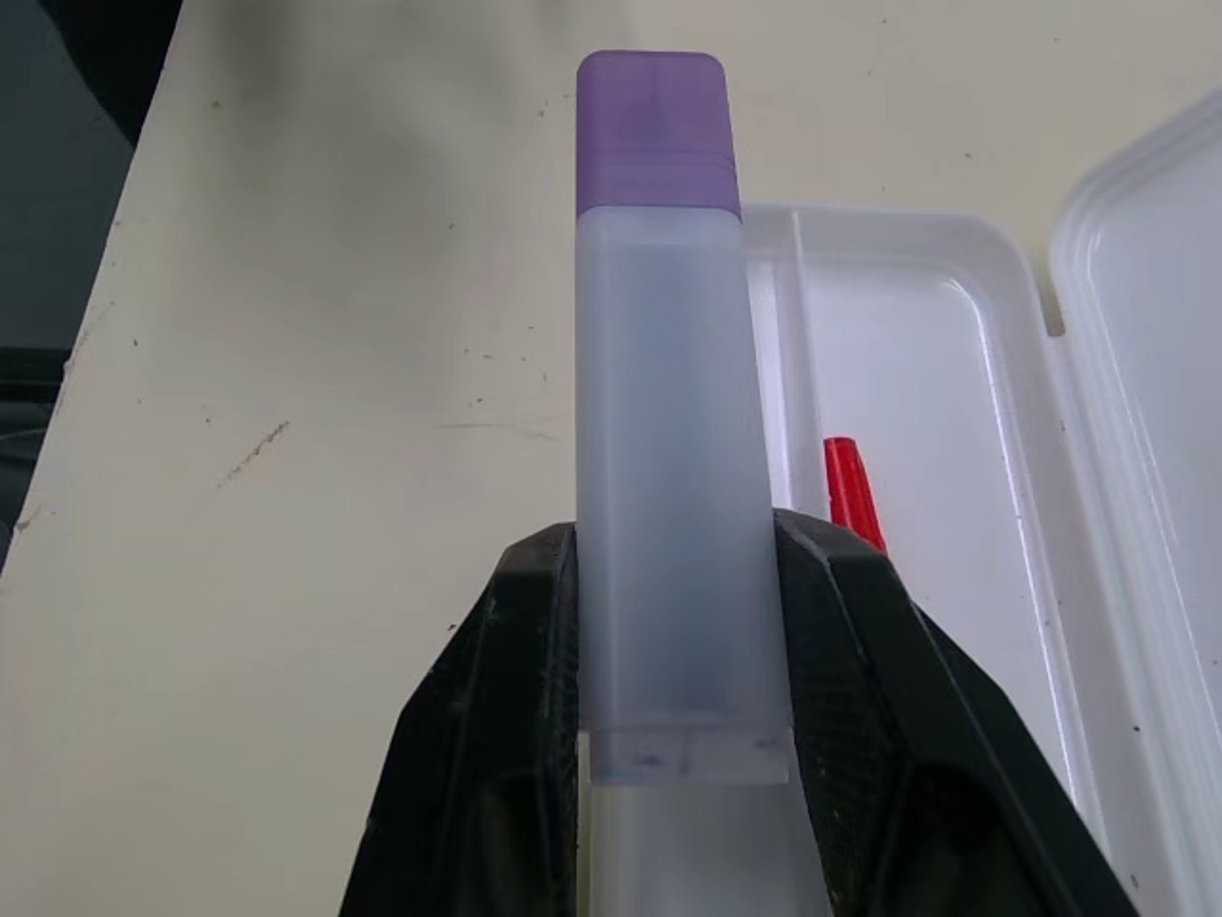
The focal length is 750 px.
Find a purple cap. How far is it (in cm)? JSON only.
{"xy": [655, 144], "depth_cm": 10.8}
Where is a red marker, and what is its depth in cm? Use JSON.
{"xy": [850, 482], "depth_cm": 14.9}
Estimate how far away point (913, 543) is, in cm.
15.3
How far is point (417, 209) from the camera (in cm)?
18.2
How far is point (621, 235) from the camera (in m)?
0.10
